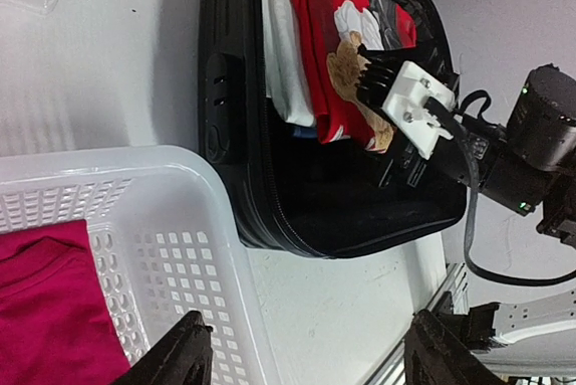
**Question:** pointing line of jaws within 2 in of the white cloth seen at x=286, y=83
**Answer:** yes

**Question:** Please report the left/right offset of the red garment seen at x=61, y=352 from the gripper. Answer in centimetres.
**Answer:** That's 15.9 cm to the left.

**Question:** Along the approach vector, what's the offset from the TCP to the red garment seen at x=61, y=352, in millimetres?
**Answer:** Approx. 22 mm.

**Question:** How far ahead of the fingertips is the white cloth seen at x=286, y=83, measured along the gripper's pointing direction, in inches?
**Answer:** Roughly 8.6 in ahead of the tips.

